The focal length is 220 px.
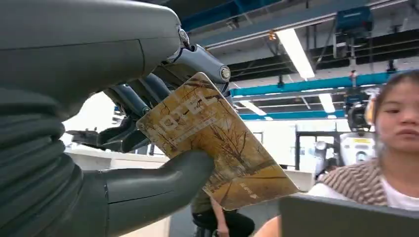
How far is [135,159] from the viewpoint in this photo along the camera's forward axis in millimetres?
551

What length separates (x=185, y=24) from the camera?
9.476 feet
